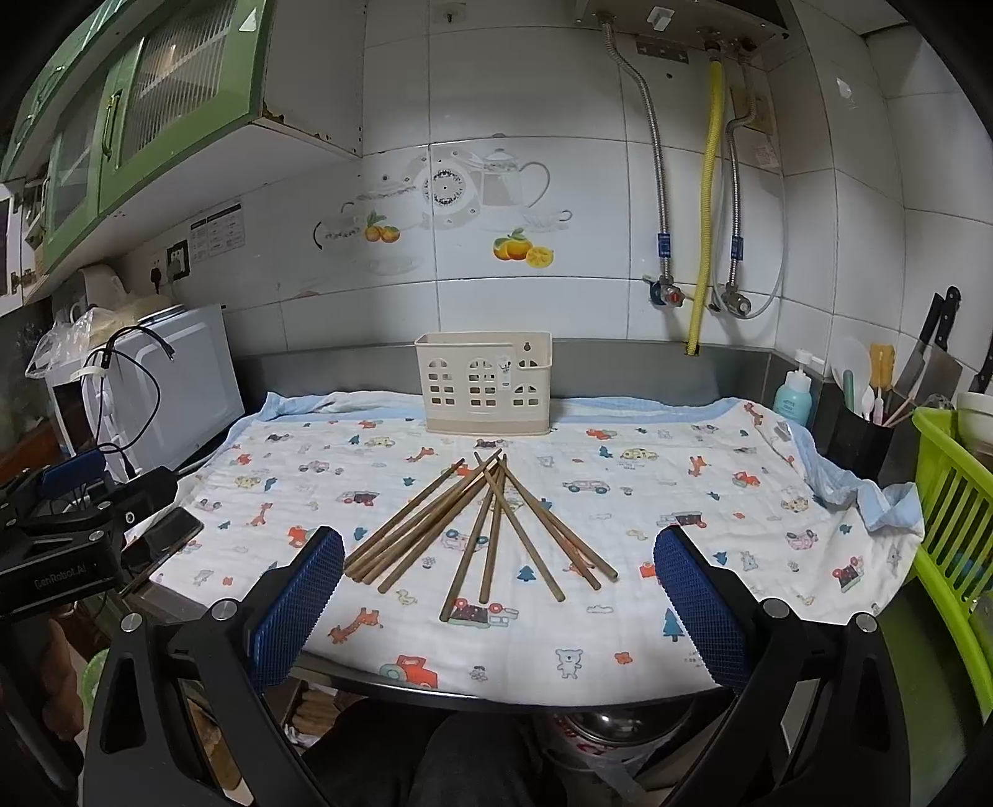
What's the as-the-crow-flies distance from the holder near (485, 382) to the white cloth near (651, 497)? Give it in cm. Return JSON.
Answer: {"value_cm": 28}
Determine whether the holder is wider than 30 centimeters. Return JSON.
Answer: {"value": false}
